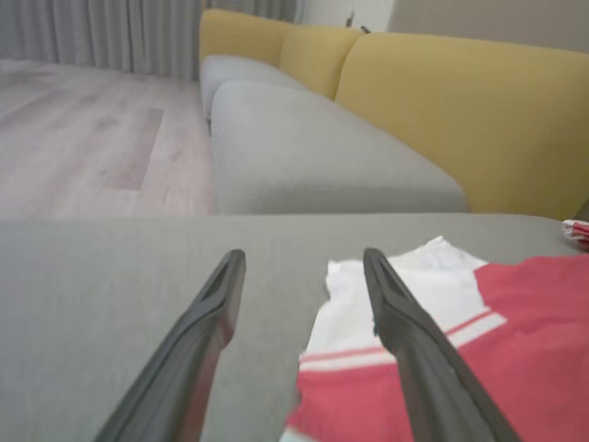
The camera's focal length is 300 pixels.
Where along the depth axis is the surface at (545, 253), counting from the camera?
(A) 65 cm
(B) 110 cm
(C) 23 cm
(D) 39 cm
(D)
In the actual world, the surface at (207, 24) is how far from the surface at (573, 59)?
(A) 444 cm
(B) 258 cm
(B)
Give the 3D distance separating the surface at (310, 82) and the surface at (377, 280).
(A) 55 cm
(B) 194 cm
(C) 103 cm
(B)
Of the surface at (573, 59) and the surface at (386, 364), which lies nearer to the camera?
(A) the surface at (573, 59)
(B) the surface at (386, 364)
(B)
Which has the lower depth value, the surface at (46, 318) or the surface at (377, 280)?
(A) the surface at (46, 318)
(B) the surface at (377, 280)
(B)
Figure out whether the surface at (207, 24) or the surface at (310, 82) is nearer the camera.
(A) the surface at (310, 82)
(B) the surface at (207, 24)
(A)
